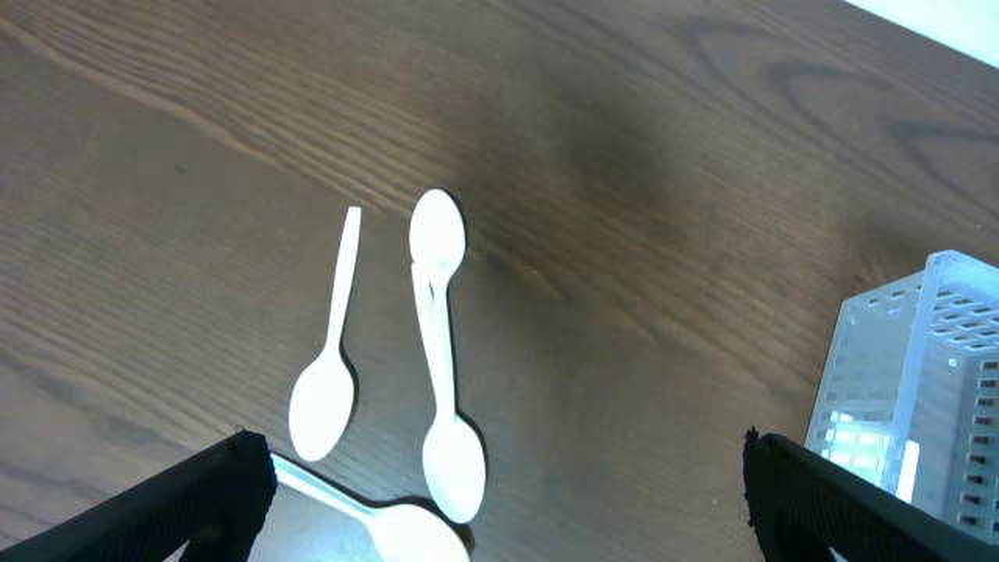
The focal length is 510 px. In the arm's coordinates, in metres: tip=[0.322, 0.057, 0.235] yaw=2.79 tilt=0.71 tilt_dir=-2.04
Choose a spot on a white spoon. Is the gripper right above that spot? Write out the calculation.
White spoon: at (453, 445)
Where the gripper would land: (462, 425)
Offset right in the image ≈ -0.005 m
Offset up in the image ≈ -0.012 m
Image right, in the arm's axes = (cos(yaw), sin(yaw)) = (cos(2.79), sin(2.79)) = (-0.939, 0.344)
Image up, in the arm's axes = (-sin(yaw), cos(yaw)) = (-0.344, -0.939)
Move = offset right * image right + offset up * image up = -0.005 * (-0.939, 0.344) + (-0.012) * (-0.344, -0.939) = (0.009, 0.010) m
Goal = tip + move = (0.322, 0.057) + (0.009, 0.010) = (0.331, 0.067) m
Distance to move = sqrt(0.009^2 + 0.010^2) = 0.013 m
Lined up (within 0.02 m)? 0.013 < 0.02, so yes
